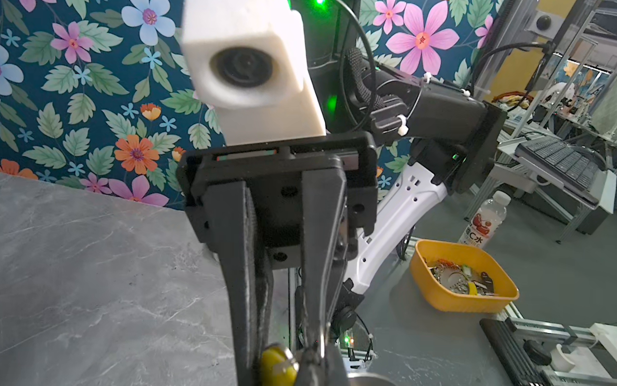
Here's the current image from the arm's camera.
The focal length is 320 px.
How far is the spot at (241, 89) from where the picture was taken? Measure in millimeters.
The distance between the lens and the spot at (241, 89) is 121 millimeters.

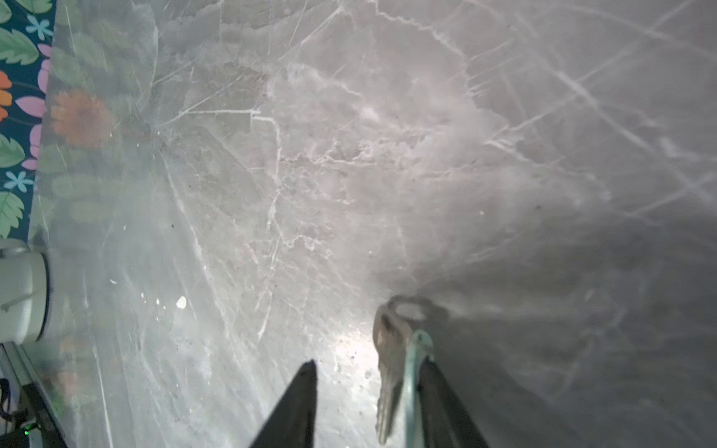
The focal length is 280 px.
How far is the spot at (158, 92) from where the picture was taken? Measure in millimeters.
The distance between the lens and the spot at (158, 92) is 245 millimeters.

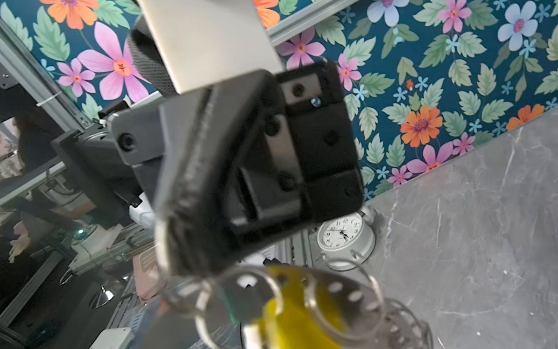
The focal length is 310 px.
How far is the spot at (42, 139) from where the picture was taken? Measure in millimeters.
The distance between the lens and the spot at (42, 139) is 814 millimeters.

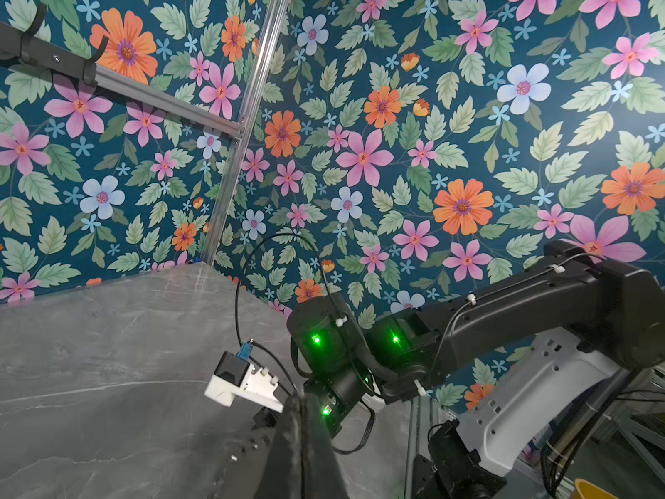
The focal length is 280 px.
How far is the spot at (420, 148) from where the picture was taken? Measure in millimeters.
The distance between the lens and the spot at (420, 148) is 692 millimeters.

